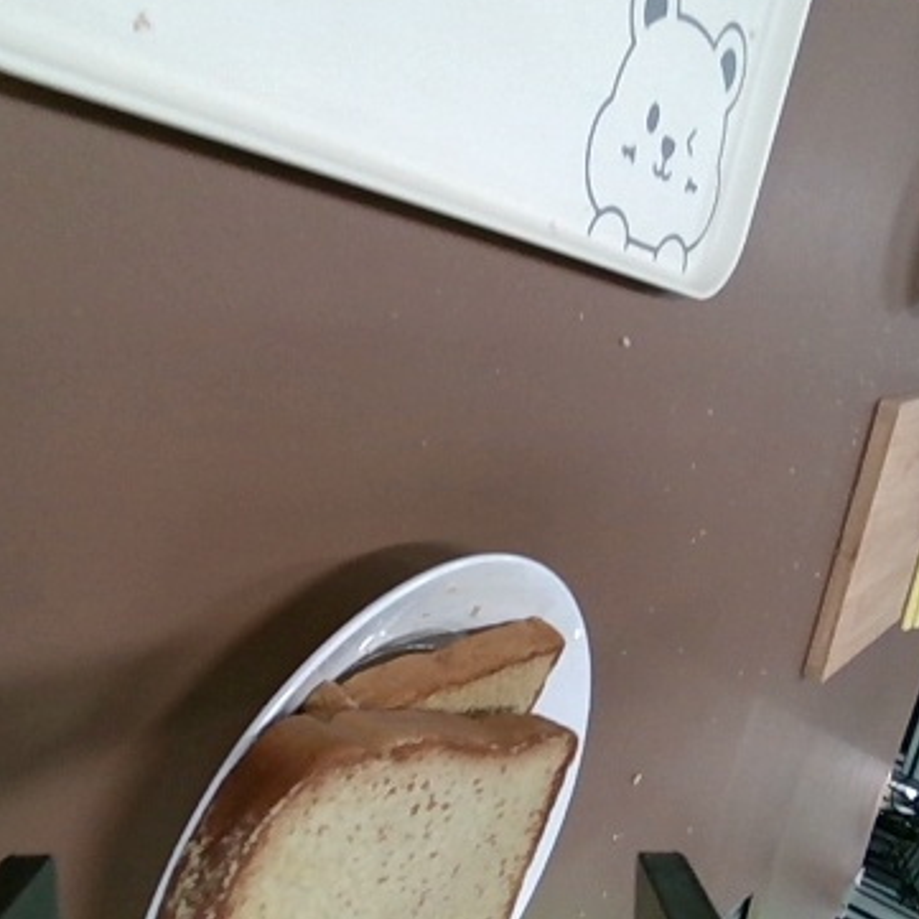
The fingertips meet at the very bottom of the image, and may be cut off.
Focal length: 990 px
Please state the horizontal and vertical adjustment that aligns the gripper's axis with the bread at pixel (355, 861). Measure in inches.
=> 0.2in left, 1.7in down.
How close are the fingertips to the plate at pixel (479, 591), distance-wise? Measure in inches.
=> 6.7in.
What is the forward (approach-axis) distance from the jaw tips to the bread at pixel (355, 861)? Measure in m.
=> 0.099m.
